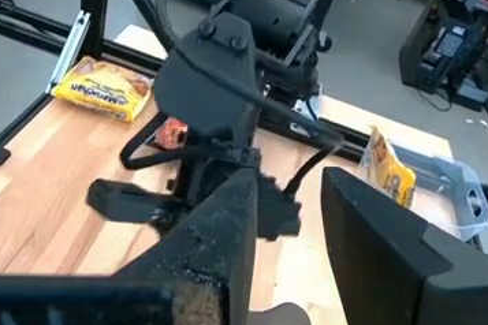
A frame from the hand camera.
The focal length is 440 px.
The estimated width of the yellow packet seen at [100, 86] is 13.9 cm.
From where the picture was taken, the yellow packet seen at [100, 86] is about 72.7 cm away.
